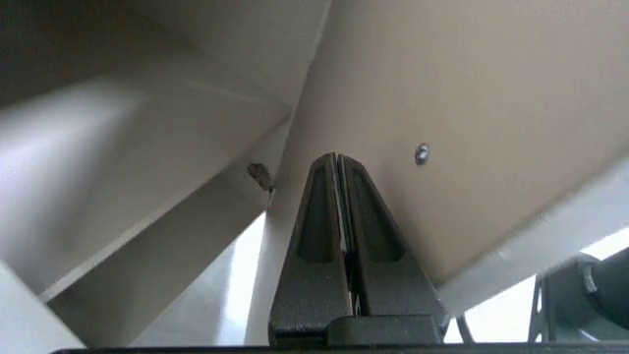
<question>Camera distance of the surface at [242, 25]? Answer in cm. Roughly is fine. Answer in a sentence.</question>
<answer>The surface at [242, 25] has a depth from the camera of 43 cm.</answer>
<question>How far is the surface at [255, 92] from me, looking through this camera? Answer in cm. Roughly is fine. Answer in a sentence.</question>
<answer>The range from the camera to the surface at [255, 92] is 47 cm.</answer>
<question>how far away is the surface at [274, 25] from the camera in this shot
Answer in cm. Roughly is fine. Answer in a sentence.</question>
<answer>The z-distance from the camera to the surface at [274, 25] is 41 cm.</answer>
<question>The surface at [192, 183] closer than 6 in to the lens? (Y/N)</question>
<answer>N</answer>
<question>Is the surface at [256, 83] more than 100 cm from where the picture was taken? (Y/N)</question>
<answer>N</answer>
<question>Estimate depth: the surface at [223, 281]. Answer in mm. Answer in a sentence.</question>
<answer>From the viewpoint of this photo, the surface at [223, 281] is 671 mm away.</answer>
